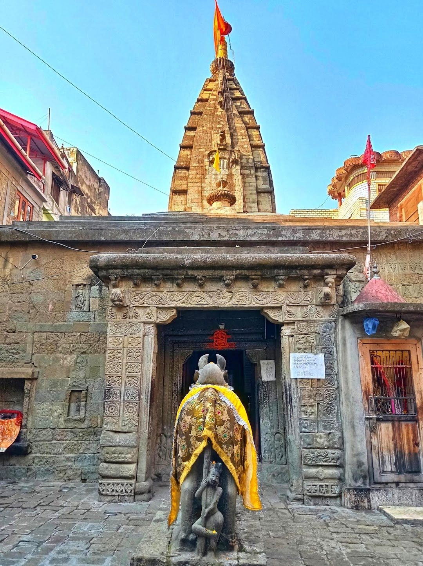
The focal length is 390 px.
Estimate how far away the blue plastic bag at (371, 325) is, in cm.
596.5
